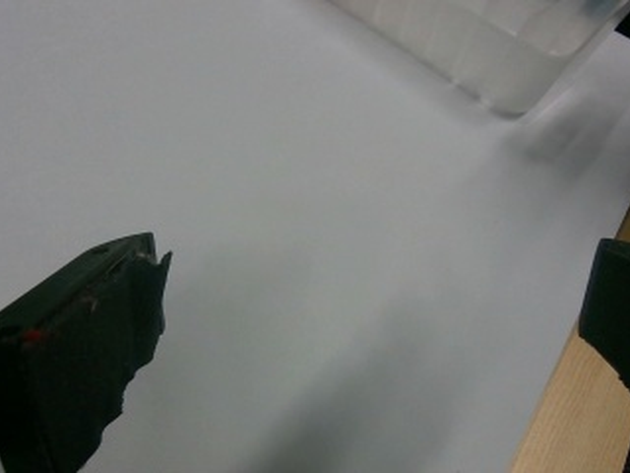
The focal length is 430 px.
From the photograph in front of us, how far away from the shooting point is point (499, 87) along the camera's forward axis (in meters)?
0.285

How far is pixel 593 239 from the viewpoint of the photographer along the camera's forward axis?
242 millimetres

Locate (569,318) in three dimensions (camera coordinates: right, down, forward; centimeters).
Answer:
(12.6, 4.0, 20.4)

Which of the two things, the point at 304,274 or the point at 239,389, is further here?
the point at 304,274

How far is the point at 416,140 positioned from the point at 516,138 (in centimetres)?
7.8

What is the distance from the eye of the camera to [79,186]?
197mm

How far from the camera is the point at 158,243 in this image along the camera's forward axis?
0.187 meters

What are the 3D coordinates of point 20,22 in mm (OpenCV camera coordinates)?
(-174, -126, 258)

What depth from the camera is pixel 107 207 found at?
0.631 ft

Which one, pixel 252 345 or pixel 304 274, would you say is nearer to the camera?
pixel 252 345

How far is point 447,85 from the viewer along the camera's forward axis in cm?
30.9

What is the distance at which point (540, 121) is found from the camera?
1.002ft

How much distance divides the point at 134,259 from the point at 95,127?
0.167 meters

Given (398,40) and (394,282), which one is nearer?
(394,282)

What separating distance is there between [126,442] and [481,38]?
0.960 ft

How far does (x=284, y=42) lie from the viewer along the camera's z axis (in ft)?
0.987

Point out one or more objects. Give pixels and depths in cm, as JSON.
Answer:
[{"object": "container", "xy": [493, 38], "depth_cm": 26.9}]

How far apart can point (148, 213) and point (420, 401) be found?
14.1 centimetres
